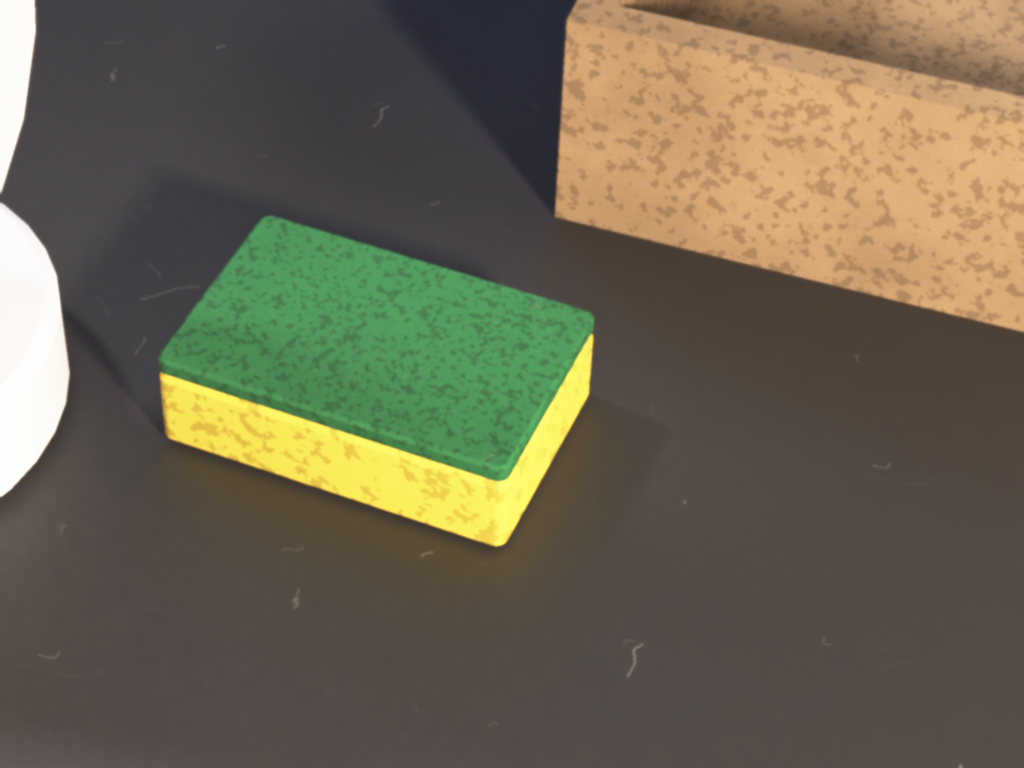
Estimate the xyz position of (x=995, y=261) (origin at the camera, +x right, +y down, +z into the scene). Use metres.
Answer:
(0.141, -0.036, 0.706)

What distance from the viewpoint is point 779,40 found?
814 mm

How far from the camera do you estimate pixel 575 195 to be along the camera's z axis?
0.741m

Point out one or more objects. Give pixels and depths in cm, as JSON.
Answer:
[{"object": "sponge", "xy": [378, 378], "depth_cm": 65.1}]

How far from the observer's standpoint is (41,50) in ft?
2.630

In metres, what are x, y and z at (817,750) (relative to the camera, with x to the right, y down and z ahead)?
(0.077, 0.092, 0.607)

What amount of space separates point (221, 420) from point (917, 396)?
201 mm

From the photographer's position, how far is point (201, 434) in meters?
0.667

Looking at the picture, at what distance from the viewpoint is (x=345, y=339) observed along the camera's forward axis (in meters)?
0.661

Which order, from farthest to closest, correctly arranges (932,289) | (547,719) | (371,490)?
(932,289)
(371,490)
(547,719)

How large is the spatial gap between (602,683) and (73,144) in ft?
0.877

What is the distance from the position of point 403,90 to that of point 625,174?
10.0 centimetres

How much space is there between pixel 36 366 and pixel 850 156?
23.9cm

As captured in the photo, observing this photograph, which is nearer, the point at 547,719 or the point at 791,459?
the point at 547,719

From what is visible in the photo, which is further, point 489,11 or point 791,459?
point 489,11

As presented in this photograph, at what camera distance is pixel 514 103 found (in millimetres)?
790

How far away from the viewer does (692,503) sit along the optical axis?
66.6 centimetres

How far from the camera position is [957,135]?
0.680 metres
